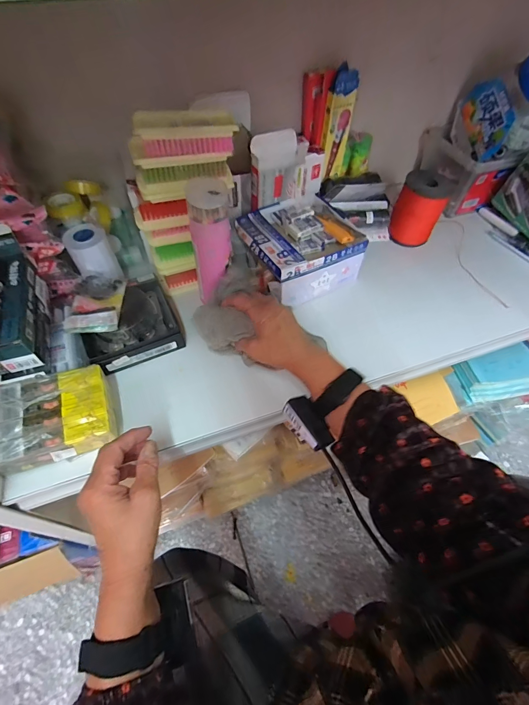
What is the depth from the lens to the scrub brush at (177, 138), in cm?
44.6
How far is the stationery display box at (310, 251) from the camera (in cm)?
58.8
